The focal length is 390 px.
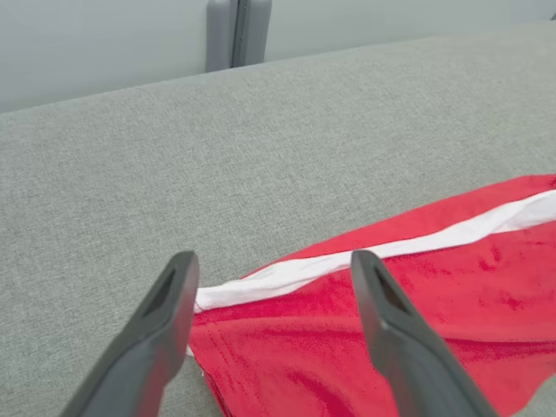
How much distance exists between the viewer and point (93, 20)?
547 millimetres

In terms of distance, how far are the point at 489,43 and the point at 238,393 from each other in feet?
1.629

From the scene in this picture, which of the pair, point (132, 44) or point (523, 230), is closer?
point (523, 230)

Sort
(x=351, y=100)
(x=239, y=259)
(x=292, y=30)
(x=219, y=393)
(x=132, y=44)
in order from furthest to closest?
1. (x=292, y=30)
2. (x=132, y=44)
3. (x=351, y=100)
4. (x=239, y=259)
5. (x=219, y=393)

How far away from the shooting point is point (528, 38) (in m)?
0.496

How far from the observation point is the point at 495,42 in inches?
18.78

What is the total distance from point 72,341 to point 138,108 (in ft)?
0.631

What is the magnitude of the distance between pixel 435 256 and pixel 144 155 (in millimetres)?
225

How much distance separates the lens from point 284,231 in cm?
27.8

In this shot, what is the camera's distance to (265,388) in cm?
20.6

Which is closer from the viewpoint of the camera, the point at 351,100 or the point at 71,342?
the point at 71,342

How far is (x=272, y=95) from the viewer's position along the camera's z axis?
0.356 meters

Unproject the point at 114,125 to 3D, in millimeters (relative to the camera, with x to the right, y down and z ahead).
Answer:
(-132, -67, 314)

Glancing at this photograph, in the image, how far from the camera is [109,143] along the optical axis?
11.89 inches

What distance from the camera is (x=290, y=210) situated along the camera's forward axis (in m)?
0.288

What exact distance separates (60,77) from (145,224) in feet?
1.544

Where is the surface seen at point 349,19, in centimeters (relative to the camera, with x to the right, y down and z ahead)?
(14.1, -37.2, 76.1)

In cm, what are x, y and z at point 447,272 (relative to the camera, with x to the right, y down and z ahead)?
(11.3, 4.3, 25.7)

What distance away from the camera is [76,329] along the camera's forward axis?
227 mm

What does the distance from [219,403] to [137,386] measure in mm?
153

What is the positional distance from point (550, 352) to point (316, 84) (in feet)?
0.932

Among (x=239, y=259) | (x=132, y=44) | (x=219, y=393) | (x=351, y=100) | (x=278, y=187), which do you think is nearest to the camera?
(x=219, y=393)

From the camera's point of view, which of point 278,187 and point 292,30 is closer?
point 278,187
